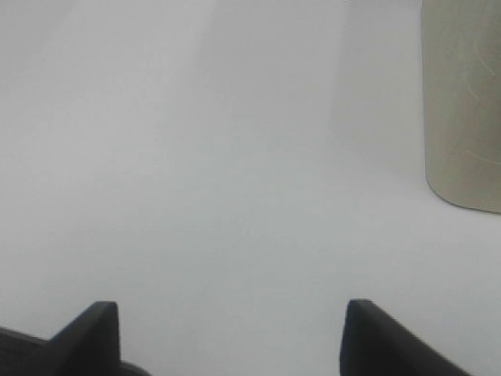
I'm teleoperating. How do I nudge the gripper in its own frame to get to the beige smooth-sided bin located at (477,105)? Right 16.2 centimeters, up 2.6 centimeters and forward 20.5 centimeters.
